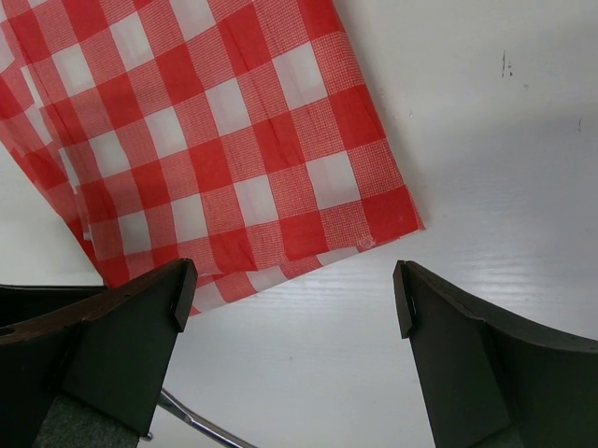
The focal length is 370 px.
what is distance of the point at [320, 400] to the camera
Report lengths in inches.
12.1 inches
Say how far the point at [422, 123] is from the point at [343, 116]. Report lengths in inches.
2.0 inches
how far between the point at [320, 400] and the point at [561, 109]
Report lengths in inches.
10.7 inches
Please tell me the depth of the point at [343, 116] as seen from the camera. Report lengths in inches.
8.4 inches
